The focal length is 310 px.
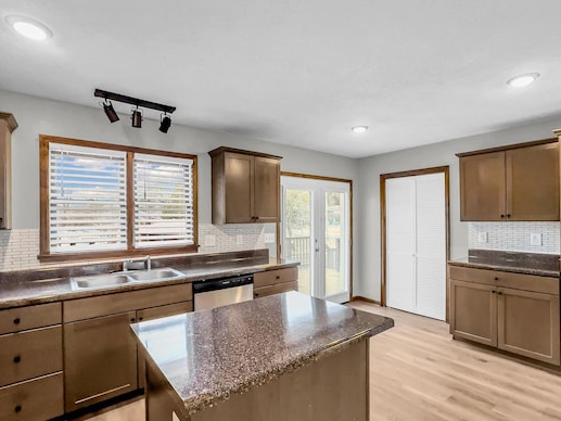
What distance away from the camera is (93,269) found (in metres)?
2.78

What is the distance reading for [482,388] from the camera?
2.58m

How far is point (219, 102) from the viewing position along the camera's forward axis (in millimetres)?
2825

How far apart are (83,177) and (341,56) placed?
2.44 m

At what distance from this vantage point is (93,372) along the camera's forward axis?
2285 mm

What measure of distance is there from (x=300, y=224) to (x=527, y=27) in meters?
3.32

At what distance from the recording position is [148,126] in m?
3.22

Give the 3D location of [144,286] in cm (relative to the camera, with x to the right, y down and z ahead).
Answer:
(-110, 62, 251)

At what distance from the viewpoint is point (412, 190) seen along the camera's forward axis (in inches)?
181

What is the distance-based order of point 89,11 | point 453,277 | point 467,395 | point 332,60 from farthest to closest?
point 453,277, point 467,395, point 332,60, point 89,11

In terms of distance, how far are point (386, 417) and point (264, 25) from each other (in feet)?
8.89

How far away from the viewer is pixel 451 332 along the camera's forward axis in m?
3.54

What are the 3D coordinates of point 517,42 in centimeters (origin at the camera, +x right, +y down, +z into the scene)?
(140, -99, 188)

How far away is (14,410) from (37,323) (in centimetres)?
56

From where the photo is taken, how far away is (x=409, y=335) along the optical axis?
3.73 meters

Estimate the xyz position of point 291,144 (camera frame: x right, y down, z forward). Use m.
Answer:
(0.15, -0.92, 4.44)

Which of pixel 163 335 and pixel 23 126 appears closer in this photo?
pixel 163 335

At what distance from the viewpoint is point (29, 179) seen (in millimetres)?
2613

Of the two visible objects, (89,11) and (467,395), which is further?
(467,395)

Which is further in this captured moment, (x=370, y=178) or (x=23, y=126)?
(x=370, y=178)

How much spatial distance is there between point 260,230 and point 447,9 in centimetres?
299

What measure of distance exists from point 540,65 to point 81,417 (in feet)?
13.6

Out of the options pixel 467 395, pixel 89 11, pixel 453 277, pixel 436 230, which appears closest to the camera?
pixel 89 11
